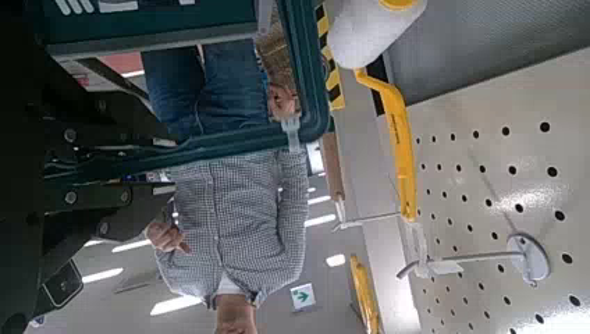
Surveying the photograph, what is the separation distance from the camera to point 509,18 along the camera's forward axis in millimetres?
225

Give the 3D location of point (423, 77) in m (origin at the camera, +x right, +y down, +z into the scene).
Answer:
(0.145, -0.107, 0.345)

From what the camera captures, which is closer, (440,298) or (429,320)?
(440,298)

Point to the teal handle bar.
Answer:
(237, 139)

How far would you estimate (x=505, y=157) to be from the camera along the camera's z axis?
0.221 metres

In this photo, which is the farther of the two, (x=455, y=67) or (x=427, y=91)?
(x=427, y=91)

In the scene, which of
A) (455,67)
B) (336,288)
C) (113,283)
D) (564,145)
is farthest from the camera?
(113,283)

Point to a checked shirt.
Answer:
[237,209]

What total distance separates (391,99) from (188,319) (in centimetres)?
380.0

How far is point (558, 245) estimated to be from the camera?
19.6cm

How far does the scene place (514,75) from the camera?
7.83 inches

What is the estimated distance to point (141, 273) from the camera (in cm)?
374.5

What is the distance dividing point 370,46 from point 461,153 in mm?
140

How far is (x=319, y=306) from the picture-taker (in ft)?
9.990

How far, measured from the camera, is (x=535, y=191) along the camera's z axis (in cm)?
20.4

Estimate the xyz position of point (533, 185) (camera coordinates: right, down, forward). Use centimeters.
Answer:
(16.1, 1.0, 20.4)

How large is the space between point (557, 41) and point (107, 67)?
2.937 ft

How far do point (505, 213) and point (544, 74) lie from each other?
0.351 feet

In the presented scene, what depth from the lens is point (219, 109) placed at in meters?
0.823
